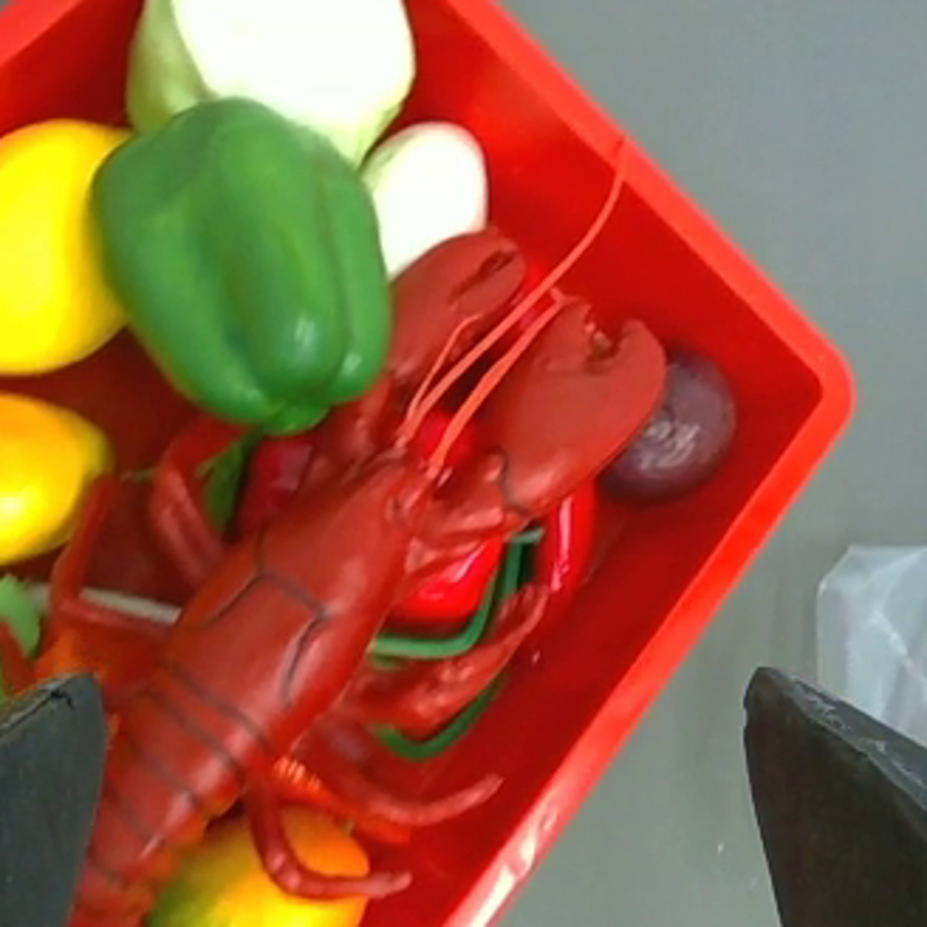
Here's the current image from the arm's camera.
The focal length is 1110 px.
In the direction the fingers point, how far is the green pepper at (244, 258) ahead of the jaws? [mm] Roughly is fine.
Answer:
163
Give me the side offset to the red lobster at (343, 555), measured from the fingertips. [mm] Roughly is fine. Use signs: + is right.
Answer:
-22
